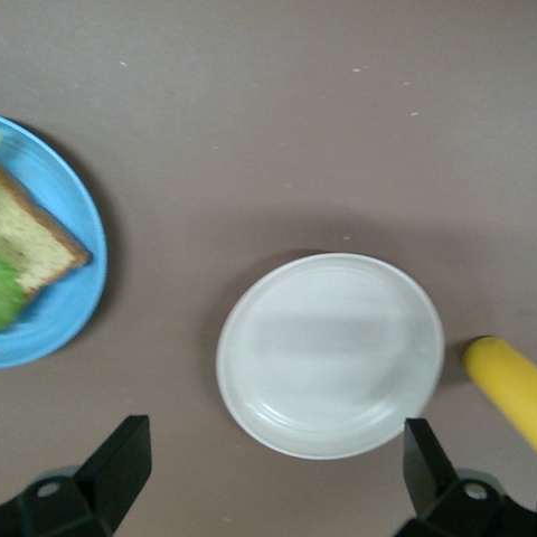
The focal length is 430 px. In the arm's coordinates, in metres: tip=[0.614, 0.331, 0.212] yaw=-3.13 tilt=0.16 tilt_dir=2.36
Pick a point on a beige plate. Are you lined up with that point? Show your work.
Beige plate: pixel (329, 354)
Spot straight below the gripper: (267, 287)
Offset right in the picture ≈ 0.055 m
Offset up in the picture ≈ -0.071 m
Picture right, in the arm's axes = (cos(yaw), sin(yaw)) = (cos(-3.13), sin(-3.13)) = (-1.000, -0.012)
Picture up, in the arm's axes = (-sin(yaw), cos(yaw)) = (0.012, -1.000)
Move = offset right · picture right + offset up · picture up = 0.055 · (-1.000, -0.012) + (-0.071) · (0.012, -1.000) = (-0.056, 0.070) m
Goal = tip + move = (0.614, 0.331) + (-0.056, 0.070) = (0.558, 0.401) m
Length of the move = √((-0.056)² + 0.070²) = 0.090 m
Lined up (within 0.02 m)? 0.090 ≥ 0.02, so no
